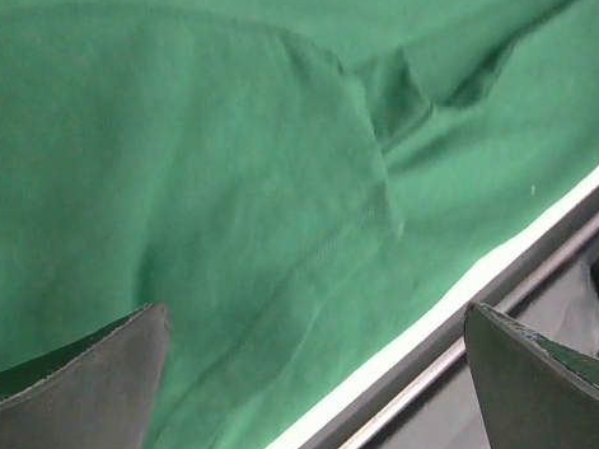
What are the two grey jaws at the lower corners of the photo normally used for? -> They are normally used for grasping and holding objects.
How far is the green cloth at (164,135) from where the picture was taken? Give it in centimetres. A rough figure will do. Spell it out. -> nineteen centimetres
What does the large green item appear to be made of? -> Soft woven or knitted fabric
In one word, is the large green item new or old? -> The age of the green item cannot be determined from the photo.
What's the range from the camera to the black rail at (421,354)? Give it in centimetres. A rough figure will do. Spell it out. -> twenty-eight centimetres
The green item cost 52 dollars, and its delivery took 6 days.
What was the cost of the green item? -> The green item cost 52 dollars.
